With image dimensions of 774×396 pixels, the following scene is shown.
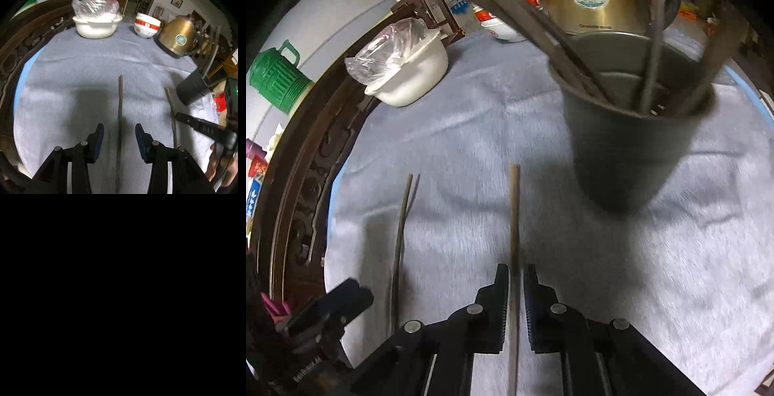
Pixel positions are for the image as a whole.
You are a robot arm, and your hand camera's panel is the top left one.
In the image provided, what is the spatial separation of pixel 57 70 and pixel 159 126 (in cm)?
27.5

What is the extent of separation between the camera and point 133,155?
14.5cm

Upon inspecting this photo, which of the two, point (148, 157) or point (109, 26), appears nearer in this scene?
point (148, 157)

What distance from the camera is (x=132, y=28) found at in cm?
38.4

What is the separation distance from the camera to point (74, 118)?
151mm

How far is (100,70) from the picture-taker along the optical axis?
20.7 centimetres

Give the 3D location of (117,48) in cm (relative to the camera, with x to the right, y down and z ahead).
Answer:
(-0.4, -17.3, 25.9)

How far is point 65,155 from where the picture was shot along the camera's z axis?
0.210 feet

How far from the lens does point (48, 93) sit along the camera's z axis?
154 millimetres

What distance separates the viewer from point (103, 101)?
176 mm

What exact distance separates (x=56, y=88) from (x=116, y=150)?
6.83 inches

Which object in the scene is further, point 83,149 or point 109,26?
point 109,26

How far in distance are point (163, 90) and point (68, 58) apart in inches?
10.69

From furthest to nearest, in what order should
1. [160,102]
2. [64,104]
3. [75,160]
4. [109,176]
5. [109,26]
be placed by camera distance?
[109,26] > [160,102] > [64,104] > [109,176] > [75,160]

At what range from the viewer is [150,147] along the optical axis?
0.245 ft

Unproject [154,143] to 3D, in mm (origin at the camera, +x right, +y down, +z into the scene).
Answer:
(35, 39, 77)

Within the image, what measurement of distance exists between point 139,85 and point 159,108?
0.072m
